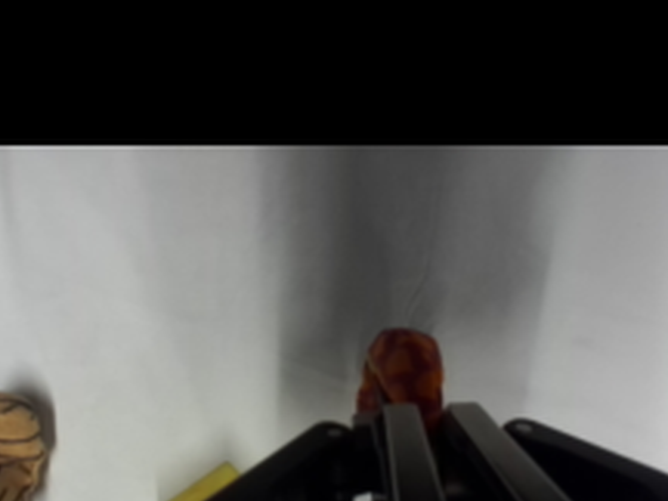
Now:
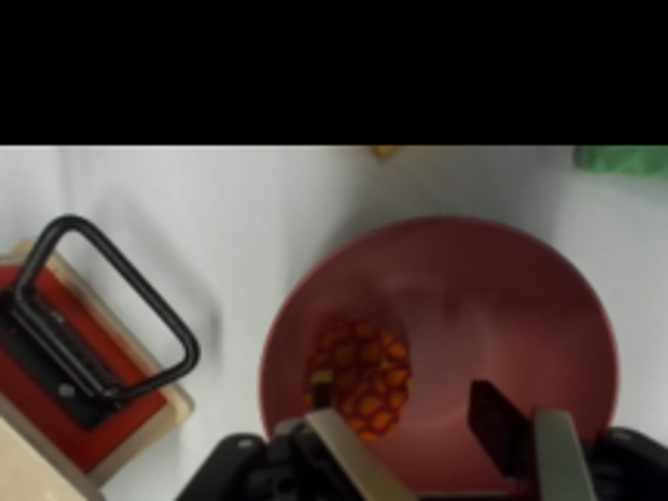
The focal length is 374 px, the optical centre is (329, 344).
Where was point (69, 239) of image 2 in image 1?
out of view
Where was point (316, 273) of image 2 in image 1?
out of view
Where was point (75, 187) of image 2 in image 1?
out of view
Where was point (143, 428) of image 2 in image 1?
out of view
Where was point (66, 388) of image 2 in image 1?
out of view
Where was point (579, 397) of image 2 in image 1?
out of view
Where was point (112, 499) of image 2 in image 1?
out of view
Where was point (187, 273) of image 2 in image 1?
out of view
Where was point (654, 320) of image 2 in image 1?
out of view
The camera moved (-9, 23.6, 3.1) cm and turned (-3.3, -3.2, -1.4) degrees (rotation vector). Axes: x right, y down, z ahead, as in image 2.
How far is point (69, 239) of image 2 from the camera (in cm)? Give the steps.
In image 1: out of view, so can't triangulate
Estimated depth ≈ 24.0 cm
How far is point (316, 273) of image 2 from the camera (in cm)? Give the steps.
In image 1: out of view, so can't triangulate
Estimated depth ≈ 17.5 cm
